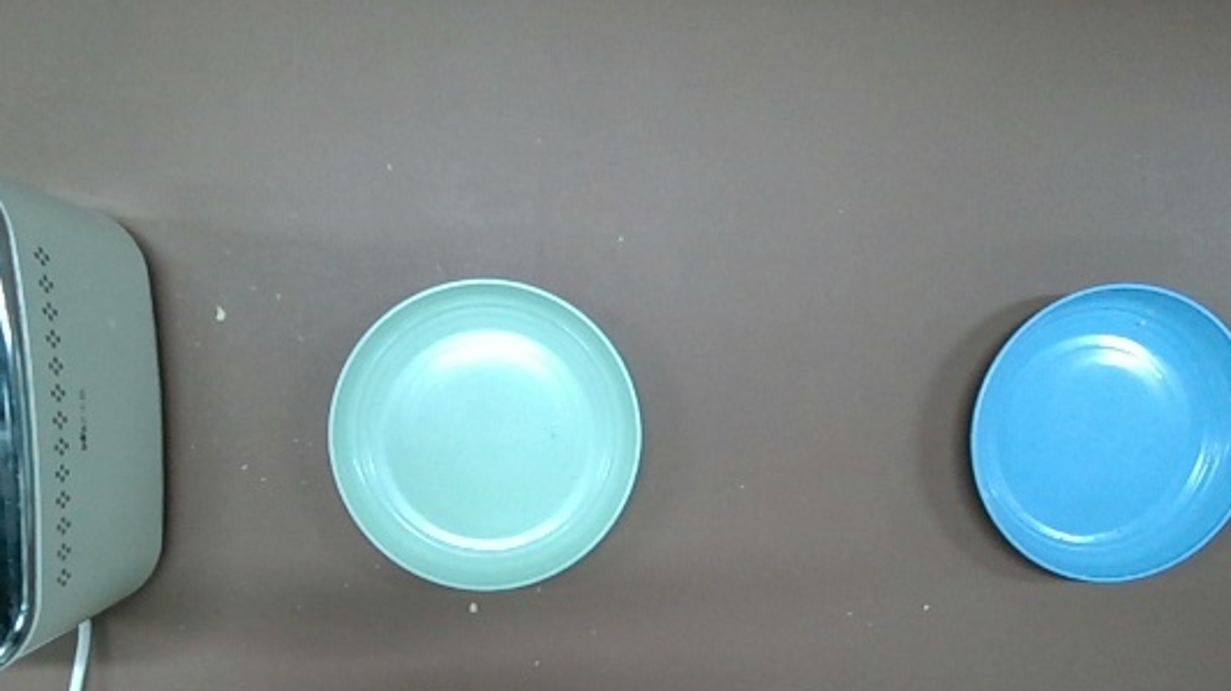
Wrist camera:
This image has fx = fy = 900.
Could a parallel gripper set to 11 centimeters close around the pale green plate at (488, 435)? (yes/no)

no

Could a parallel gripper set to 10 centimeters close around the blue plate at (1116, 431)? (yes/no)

no

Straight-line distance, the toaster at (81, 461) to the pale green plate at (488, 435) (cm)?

23.9 centimeters

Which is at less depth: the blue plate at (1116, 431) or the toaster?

the toaster

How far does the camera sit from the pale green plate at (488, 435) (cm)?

58.8 centimeters

